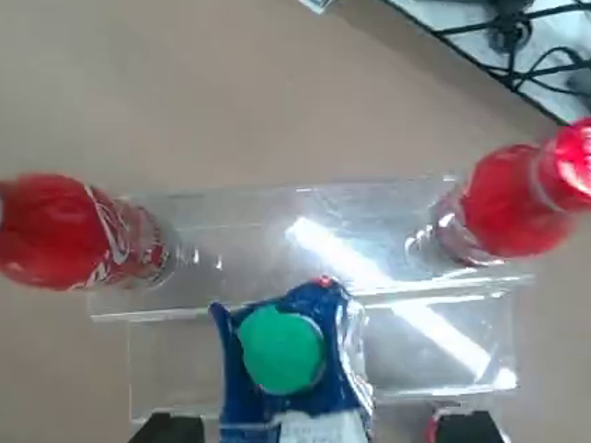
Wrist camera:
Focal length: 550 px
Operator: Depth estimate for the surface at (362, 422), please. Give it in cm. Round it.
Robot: 20 centimeters
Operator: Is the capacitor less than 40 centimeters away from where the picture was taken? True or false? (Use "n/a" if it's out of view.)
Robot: n/a
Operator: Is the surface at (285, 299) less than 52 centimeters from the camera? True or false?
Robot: True
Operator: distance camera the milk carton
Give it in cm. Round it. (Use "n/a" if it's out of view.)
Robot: 21 centimeters
